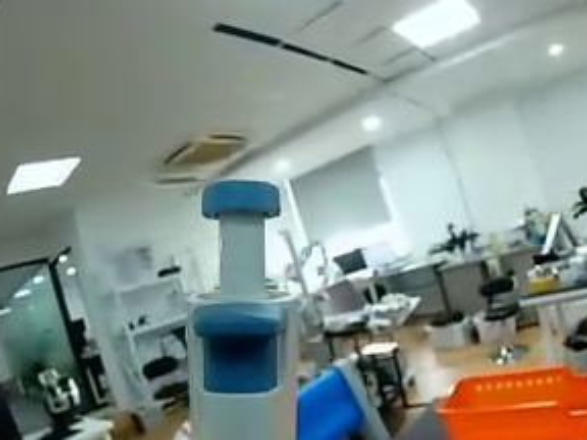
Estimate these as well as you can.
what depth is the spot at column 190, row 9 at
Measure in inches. Looks like 83.4 in.
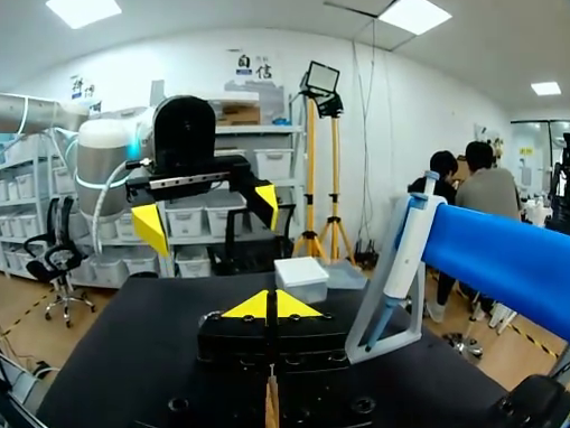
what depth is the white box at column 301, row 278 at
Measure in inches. Looks like 20.0 in.
